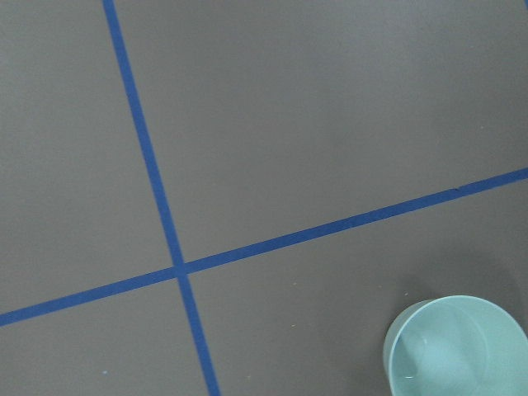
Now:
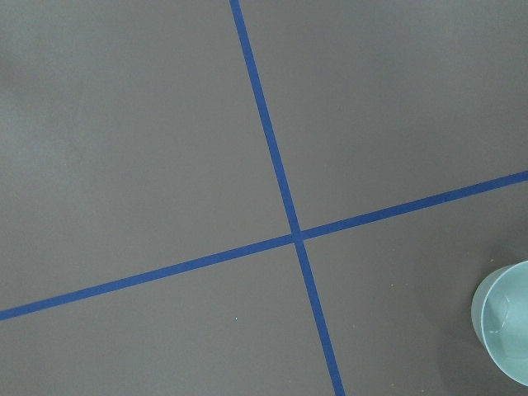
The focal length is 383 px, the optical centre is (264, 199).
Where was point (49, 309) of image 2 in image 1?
out of view
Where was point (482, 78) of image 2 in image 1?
[395, 84]
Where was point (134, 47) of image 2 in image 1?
out of view
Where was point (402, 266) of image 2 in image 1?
[304, 303]
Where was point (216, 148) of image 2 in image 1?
[82, 162]
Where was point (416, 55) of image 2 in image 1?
[321, 56]
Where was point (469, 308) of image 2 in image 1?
[381, 350]
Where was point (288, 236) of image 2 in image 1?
[169, 269]
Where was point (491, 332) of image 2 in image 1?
[406, 377]
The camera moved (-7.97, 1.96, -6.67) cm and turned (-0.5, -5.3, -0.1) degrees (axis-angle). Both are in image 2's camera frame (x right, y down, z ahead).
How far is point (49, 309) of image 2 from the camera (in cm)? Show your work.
Same point in image 1: out of view, so can't triangulate
Depth ≈ 43.2 cm
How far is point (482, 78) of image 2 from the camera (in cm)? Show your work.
Same point in image 1: (395, 84)
Lens distortion: small
With the camera's turn undone = (395, 84) rotated by (0.5, 5.3, 0.1) degrees = (437, 76)
Shift in x = 437 - 482 = -45 px
Pixels from centre = 437 - 264 = 173 px
Depth = (focal length * move right - pixels from centre * move ahead) / shift = (383 * (-7.97) - 173 * (-6.67)) / (-45) = (-3052.51 - (-1153.91)) / (-45) = -1898.6 / (-45) = 42.2 cm
